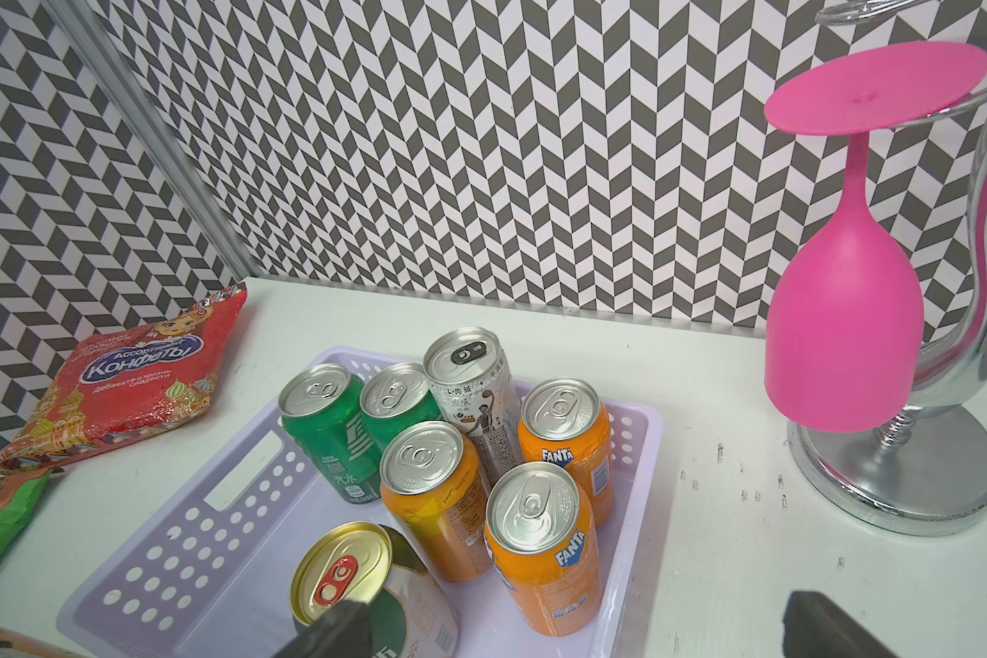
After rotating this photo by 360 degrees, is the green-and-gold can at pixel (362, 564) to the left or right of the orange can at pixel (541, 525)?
left

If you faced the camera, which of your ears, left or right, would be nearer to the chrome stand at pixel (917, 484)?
left

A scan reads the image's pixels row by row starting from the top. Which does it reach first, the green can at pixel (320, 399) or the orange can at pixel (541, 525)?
the green can

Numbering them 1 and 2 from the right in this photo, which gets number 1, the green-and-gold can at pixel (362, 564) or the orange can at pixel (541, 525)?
the orange can

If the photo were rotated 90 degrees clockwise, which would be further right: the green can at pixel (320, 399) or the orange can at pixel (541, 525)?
the green can

